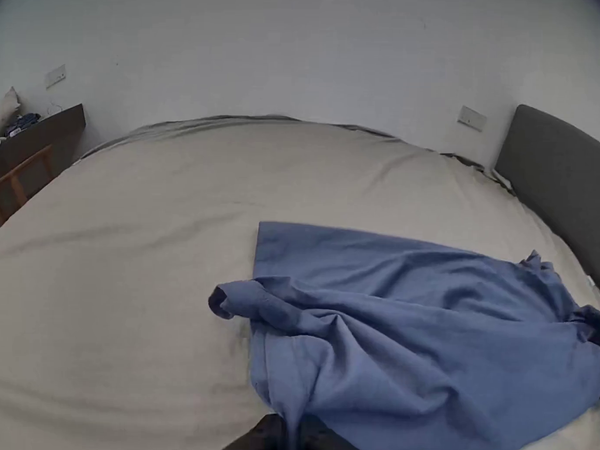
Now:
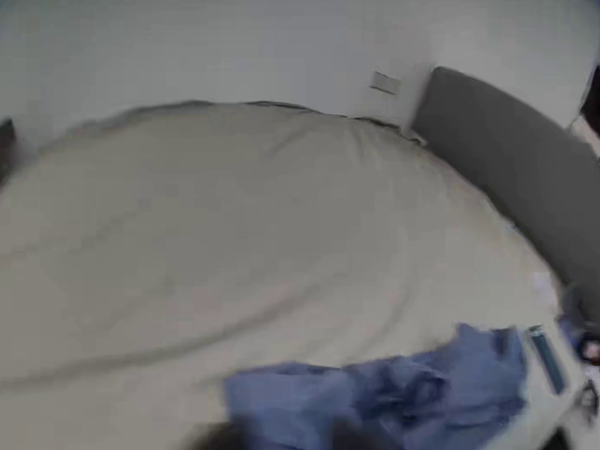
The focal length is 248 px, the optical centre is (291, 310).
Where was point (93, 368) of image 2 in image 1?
[134, 425]
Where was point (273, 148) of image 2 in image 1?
[373, 171]
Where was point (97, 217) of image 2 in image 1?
[167, 212]
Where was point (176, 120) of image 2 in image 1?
[260, 129]
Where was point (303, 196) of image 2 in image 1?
[420, 230]
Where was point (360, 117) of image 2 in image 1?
[446, 152]
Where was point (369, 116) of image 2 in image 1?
[455, 153]
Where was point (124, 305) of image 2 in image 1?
[194, 338]
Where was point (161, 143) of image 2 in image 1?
[246, 147]
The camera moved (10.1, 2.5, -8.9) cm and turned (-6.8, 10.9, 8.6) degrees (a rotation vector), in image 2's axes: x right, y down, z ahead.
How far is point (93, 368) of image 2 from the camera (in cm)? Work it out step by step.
Same point in image 1: (134, 425)
Lens distortion: too large to triangulate
Depth ≈ 23.6 cm
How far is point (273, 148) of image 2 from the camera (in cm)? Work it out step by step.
Same point in image 1: (373, 171)
Lens distortion: too large to triangulate
Depth ≈ 63.5 cm
